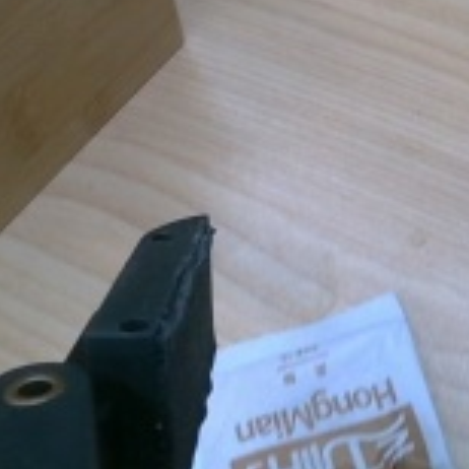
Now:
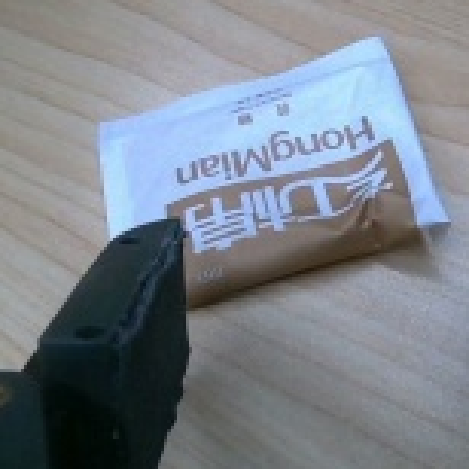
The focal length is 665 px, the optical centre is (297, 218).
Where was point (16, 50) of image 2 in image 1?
[81, 288]
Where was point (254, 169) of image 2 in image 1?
[300, 427]
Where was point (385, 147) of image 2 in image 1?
[406, 411]
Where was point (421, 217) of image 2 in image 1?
out of view
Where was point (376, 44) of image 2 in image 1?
[392, 301]
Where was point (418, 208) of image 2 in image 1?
[436, 467]
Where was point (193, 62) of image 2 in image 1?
[236, 304]
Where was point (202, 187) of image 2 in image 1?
[258, 444]
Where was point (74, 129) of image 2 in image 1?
hidden
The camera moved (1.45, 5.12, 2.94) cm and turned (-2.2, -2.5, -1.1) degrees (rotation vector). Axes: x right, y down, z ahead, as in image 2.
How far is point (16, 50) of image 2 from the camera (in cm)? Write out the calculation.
In image 1: (81, 288)
Lens distortion: small
Without the rotation = (81, 288) rotated by (2.2, 2.5, 1.1) degrees = (112, 258)
Shift in y = 258 − 50 = 208 px
Pixels from centre = 258 − 218 = 40 px
Depth = (focal length × move down − pixels from centre × move ahead) ÷ shift = (665 × 5.12 − 40 × 2.94) ÷ 208 = (3404.8 − 117.6) ÷ 208 = 3287.2 ÷ 208 = 15.8 cm
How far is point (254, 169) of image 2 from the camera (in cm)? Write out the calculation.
In image 1: (300, 427)
Lens distortion: small
Without the rotation = (300, 427) rotated by (2.2, 2.5, 1.1) degrees = (325, 400)
Shift in y = 400 − 169 = 231 px
Pixels from centre = 400 − 218 = 182 px
Depth = (focal length × move down − pixels from centre × move ahead) ÷ shift = (665 × 5.12 − 182 × 2.94) ÷ 231 = (3404.8 − 535.08) ÷ 231 = 2869.72 ÷ 231 = 12.4 cm
